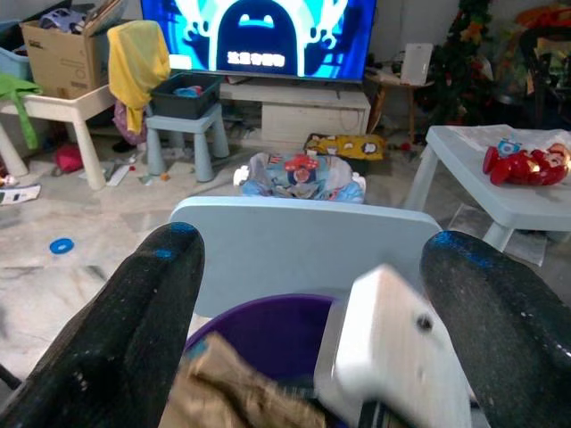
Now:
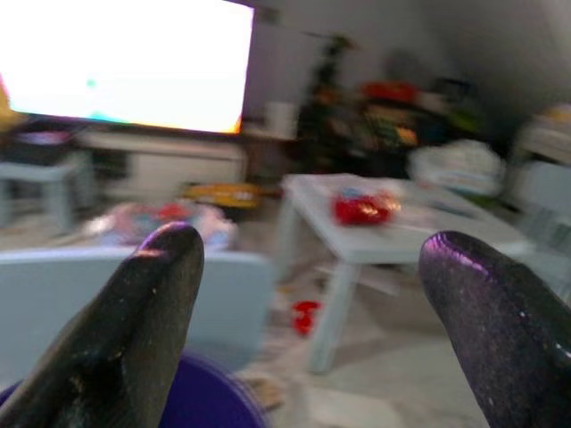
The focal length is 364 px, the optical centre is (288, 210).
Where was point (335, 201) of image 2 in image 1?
[489, 157]
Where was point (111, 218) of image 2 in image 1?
[248, 167]
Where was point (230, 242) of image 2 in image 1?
[363, 196]
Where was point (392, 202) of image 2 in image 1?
[567, 159]
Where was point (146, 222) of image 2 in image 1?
[280, 173]
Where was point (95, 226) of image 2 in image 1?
[234, 175]
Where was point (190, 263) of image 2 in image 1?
on the gripper
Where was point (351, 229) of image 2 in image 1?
[510, 189]
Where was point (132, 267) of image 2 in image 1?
on the gripper
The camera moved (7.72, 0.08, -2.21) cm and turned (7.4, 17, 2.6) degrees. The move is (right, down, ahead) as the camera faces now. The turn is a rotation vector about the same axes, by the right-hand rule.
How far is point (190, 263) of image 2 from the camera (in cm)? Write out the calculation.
In image 1: it moves with the camera, so can't triangulate
Depth by eye ≈ 8.9 cm
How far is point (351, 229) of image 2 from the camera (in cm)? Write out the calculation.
In image 1: (510, 189)
Lens distortion: small
Without the rotation = (510, 189) rotated by (-7.4, -17, -2.6) degrees = (381, 229)
Parallax in x = 381 - 351 = 30 px
Pixels from centre = 381 - 288 = 93 px
Depth = (focal length × move right - pixels from centre × move ahead) / parallax = (364 × 7.72 - 93 × (-2.21)) / 30 = (2810.08 - (-205.53)) / 30 = 3015.61 / 30 = 100.5 cm
